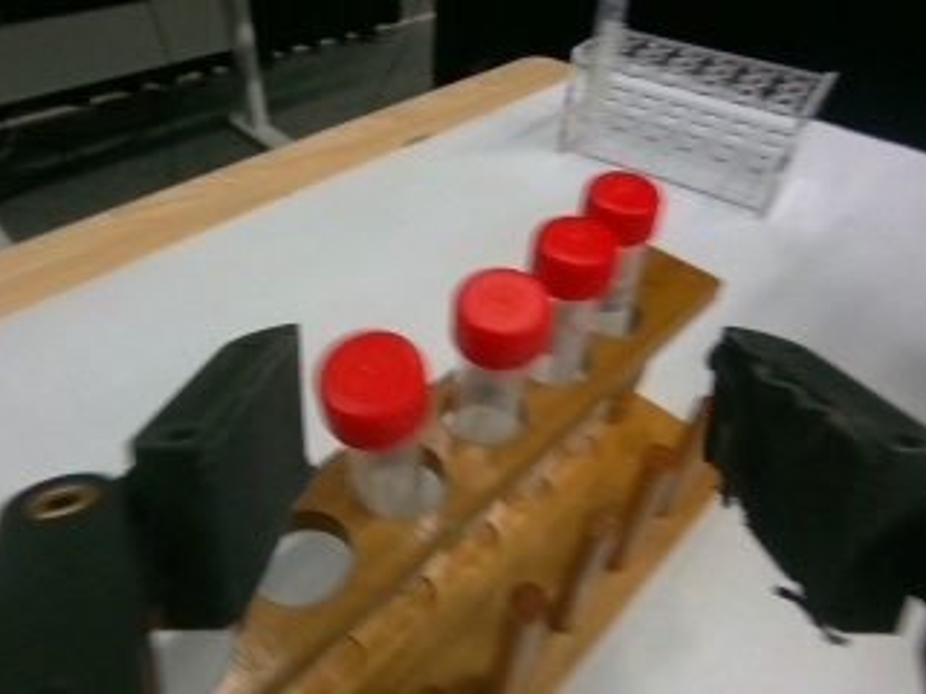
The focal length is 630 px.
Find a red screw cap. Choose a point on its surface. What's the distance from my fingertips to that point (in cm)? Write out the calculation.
Where the fingertips would meet: pixel (502, 389), depth ≈ 11.4 cm
Red screw cap: pixel (374, 374), depth ≈ 11.7 cm
Ahead = object depth − fingertip depth = 11.7 − 11.4 = 0.3 cm
Right of the fingertips ≈ -2.3 cm
Down from the fingertips ≈ -0.3 cm
Straight-line distance = √(ahead² + right² + down²) = √(0.3² + (-2.3)² + (-0.3)²) = 2.3 cm
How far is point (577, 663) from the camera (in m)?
0.19
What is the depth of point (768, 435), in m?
0.08
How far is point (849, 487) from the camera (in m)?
0.07
